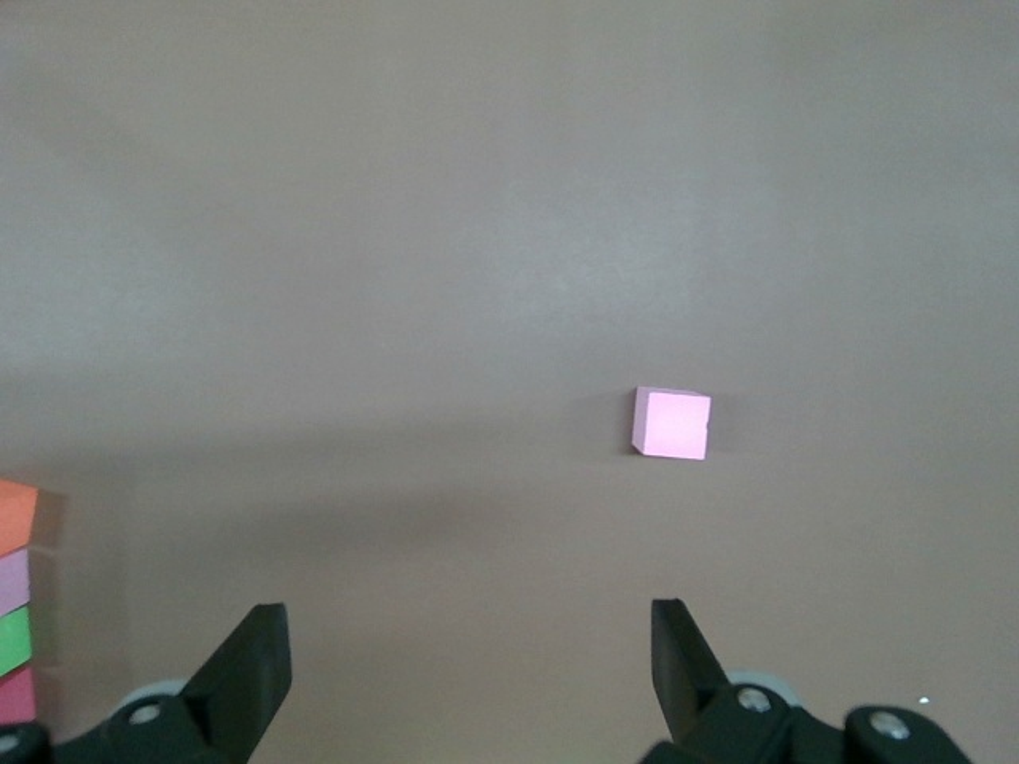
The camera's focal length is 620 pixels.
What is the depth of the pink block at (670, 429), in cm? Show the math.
True size ≈ 6.5 cm
Endpoints: (668, 457), (674, 391)
Apparent size = √((674 - 668)² + (457 - 391)²) = 66 px
Distance from the camera = focal length · true size / apparent size = 620 · 6.5 / 66 = 61.1 cm
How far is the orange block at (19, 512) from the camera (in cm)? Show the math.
True size ≈ 7.1 cm
Endpoints: (19, 484), (19, 548)
Apparent size = 548 - 484 = 64 px
Distance from the camera = focal length · true size / apparent size = 620 · 7.1 / 64 = 68.8 cm
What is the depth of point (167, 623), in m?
0.672
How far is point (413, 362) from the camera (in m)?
0.648
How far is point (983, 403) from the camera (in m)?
0.653
